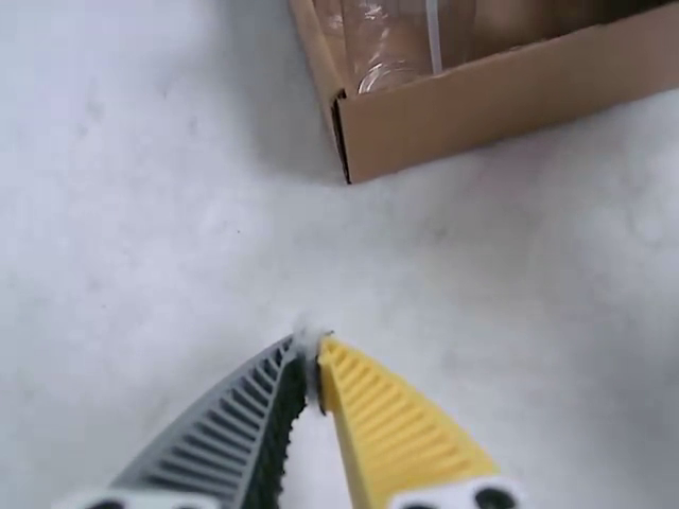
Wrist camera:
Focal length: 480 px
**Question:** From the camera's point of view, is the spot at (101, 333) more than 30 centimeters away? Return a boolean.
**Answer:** false

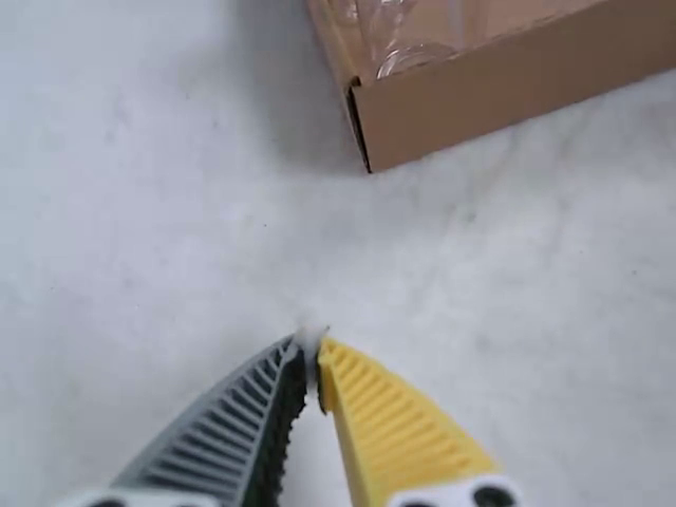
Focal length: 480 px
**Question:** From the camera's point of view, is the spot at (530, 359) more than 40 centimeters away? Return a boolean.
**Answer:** false

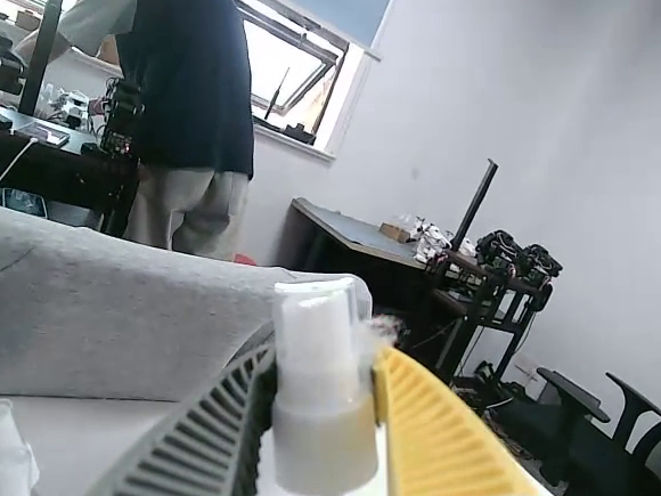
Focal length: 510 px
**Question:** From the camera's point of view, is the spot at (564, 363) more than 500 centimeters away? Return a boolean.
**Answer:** false

